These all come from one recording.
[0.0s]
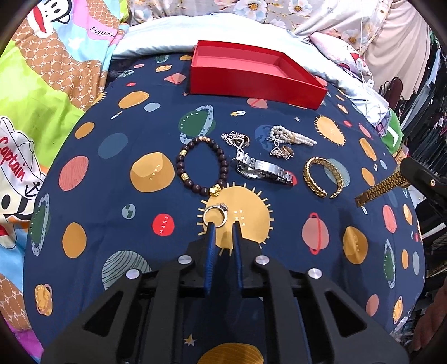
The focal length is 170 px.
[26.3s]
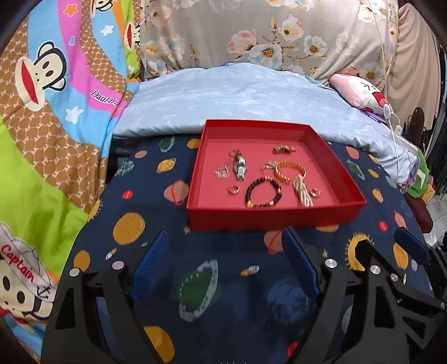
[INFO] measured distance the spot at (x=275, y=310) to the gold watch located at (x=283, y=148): 29.5 cm.
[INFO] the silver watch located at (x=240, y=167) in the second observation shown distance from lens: 29.3 cm.
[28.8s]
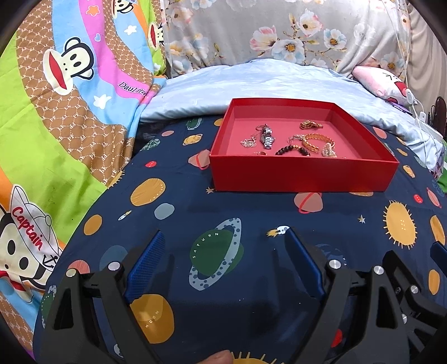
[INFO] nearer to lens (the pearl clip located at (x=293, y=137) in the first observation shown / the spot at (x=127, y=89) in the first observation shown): The pearl clip located at (x=293, y=137) in the first observation shown.
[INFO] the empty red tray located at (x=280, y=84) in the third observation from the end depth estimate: 23.4 cm.
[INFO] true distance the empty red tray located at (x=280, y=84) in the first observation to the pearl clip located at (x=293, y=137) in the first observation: 10.2 cm.
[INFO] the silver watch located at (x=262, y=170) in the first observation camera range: 16.4 cm.
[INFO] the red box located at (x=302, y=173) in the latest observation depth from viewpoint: 16.6 cm.
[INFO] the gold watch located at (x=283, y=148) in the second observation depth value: 33.8 cm.
